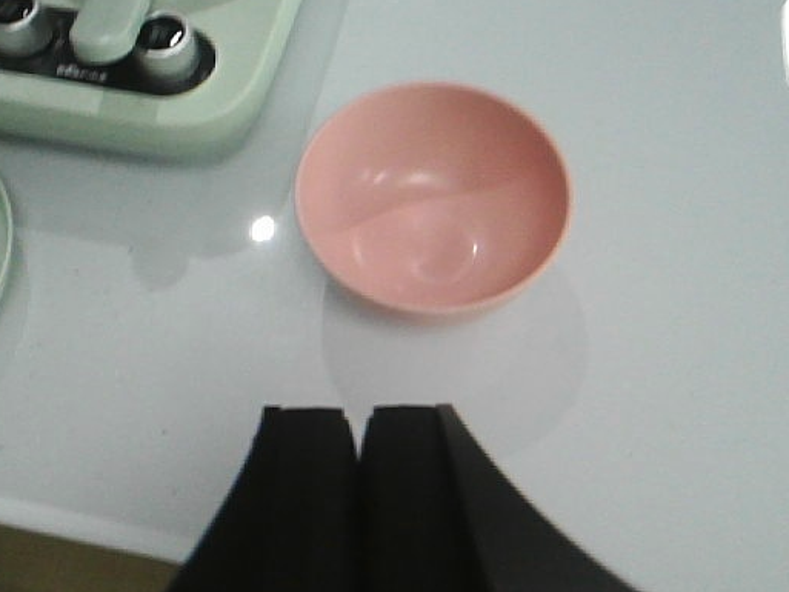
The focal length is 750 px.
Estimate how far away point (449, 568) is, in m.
0.077
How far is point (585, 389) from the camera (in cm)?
37.6
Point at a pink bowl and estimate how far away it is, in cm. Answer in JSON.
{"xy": [432, 191], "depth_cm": 41.7}
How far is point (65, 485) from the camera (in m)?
0.357
